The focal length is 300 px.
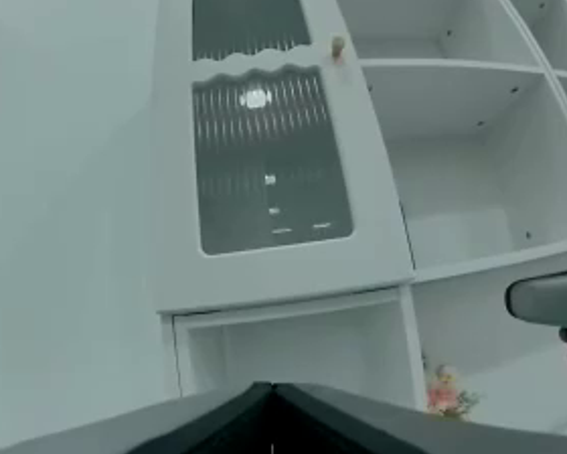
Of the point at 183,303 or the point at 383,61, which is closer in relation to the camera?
the point at 183,303

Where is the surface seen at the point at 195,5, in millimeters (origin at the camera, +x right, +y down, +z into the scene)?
(-143, -377, 441)

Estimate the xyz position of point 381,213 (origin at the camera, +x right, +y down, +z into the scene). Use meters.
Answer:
(0.113, -0.016, 0.346)

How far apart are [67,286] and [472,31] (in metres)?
1.099

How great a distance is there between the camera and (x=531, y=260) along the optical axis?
38.2 centimetres

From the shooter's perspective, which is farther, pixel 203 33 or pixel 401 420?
pixel 203 33

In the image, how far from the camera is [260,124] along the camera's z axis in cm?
38.1

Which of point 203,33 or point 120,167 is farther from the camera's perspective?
point 120,167

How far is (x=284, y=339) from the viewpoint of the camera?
1.777 feet

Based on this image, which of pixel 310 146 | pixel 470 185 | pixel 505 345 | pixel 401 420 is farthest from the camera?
pixel 470 185

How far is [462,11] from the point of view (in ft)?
2.010

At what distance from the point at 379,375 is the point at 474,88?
0.526 metres

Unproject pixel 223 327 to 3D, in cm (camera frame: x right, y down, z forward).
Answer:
(-11.0, 18.7, 54.2)

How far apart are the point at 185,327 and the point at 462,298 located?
530 millimetres

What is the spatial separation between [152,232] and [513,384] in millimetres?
734

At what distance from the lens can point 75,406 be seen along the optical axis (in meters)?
0.504

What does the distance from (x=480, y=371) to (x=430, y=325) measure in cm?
15.3

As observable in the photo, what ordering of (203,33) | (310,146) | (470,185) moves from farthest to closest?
1. (470,185)
2. (203,33)
3. (310,146)

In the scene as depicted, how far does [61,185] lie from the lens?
0.624m

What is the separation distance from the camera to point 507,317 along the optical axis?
0.552 m

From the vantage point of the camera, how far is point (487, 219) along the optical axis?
61.3 centimetres

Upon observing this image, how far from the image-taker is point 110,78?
2.289ft

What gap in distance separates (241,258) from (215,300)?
0.181ft
